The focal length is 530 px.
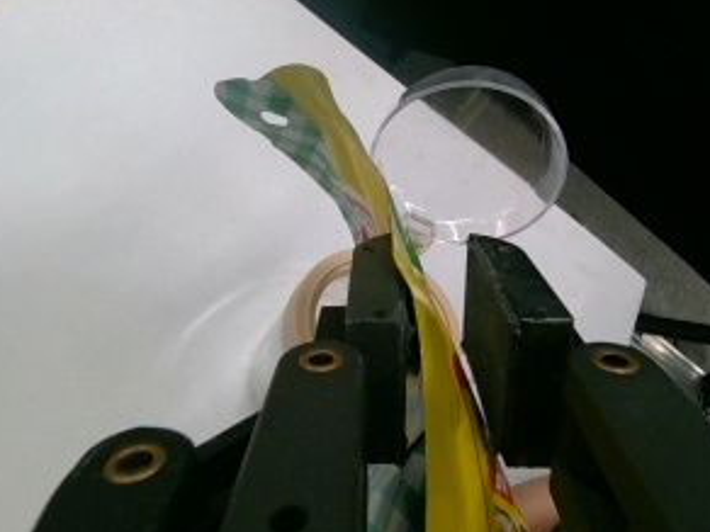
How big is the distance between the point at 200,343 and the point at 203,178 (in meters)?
0.109

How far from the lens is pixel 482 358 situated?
0.304ft

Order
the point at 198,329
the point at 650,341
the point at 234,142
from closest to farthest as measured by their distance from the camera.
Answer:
the point at 198,329, the point at 234,142, the point at 650,341

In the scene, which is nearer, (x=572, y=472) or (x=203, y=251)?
(x=572, y=472)

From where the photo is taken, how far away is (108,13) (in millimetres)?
369

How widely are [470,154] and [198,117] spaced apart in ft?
0.689

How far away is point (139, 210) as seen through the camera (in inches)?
12.37

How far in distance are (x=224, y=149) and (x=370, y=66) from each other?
161mm

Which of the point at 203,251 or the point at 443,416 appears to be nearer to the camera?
the point at 443,416

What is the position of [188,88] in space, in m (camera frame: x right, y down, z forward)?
(-0.113, -0.121, 0.366)

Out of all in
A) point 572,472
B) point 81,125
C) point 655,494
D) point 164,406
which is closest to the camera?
point 655,494

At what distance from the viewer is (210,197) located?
0.335 m

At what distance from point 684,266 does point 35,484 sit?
164.3cm

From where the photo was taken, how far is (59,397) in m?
0.258

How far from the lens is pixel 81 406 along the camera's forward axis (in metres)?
0.259

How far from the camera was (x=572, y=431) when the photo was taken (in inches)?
2.90

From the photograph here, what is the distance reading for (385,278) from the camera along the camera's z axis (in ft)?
0.307

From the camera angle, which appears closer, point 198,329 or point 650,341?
point 198,329

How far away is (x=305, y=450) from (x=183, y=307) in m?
0.257

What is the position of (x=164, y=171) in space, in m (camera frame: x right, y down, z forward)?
(-0.117, -0.058, 0.331)

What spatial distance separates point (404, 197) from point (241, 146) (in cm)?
16.4

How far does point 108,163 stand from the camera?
0.320 meters

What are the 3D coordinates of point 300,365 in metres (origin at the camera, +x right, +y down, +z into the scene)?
(-0.008, 0.014, 0.074)
